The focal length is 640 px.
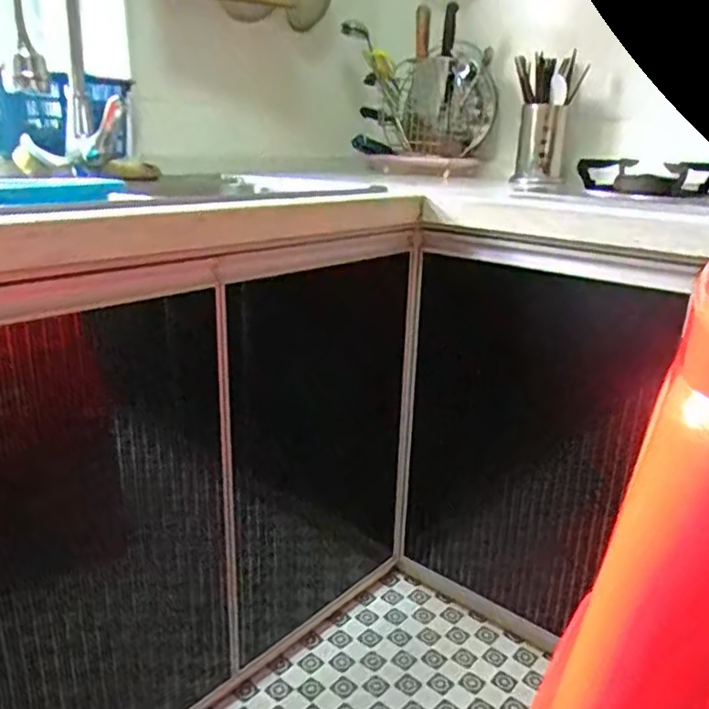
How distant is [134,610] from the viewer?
1.023 m

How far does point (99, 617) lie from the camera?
3.282 feet

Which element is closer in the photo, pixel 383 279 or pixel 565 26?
pixel 383 279

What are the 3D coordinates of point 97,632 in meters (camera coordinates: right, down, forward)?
(-0.400, 0.433, 0.999)

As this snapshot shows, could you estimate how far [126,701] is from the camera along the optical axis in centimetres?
100.2

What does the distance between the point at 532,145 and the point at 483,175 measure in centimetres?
19.7

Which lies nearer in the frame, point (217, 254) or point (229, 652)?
point (217, 254)

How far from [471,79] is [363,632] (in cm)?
122.1

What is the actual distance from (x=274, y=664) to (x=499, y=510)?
51.8 cm

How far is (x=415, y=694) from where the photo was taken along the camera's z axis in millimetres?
1036

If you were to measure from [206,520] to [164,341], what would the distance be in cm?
30.9

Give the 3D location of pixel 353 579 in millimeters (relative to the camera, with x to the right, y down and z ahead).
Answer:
(-3, 450, 1282)

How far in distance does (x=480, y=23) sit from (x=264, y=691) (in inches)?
58.72

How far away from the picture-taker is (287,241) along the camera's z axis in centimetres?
87.8

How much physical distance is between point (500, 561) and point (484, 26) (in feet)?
3.990

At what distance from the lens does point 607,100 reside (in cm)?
141.1

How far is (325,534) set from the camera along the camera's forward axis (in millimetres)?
1306

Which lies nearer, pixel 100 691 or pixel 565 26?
pixel 100 691

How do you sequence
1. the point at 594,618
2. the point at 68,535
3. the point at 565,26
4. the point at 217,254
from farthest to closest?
1. the point at 565,26
2. the point at 68,535
3. the point at 217,254
4. the point at 594,618

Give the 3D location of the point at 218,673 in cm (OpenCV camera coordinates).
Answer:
(-22.4, 52.7, 106.0)

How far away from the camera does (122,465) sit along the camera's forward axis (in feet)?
3.085

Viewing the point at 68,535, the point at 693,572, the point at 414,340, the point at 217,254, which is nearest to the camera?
the point at 693,572

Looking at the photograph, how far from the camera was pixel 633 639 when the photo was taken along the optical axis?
0.265 metres
